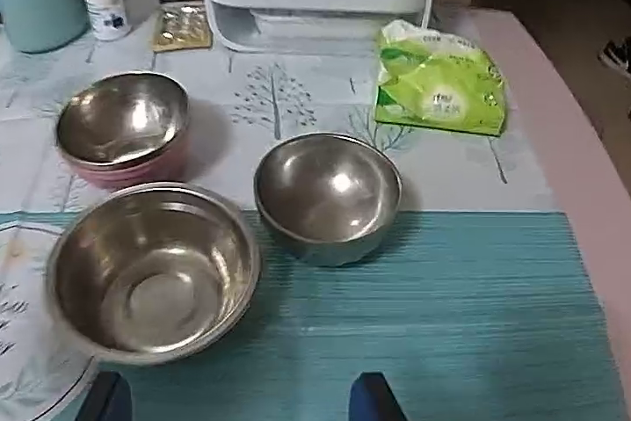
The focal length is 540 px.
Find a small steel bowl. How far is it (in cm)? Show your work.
Position in the image: (327, 192)
Edges: (259, 164), (390, 229)
Size in pixels = sqrt((390 - 259)^2 + (229 - 164)^2) = 146 px
True size: about 11.0 cm
Distance = focal length * true size / size in pixels = 540 * 11.0 / 146 = 40.7 cm
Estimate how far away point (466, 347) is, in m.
0.359
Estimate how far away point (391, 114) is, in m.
0.491
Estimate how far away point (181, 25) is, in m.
0.639
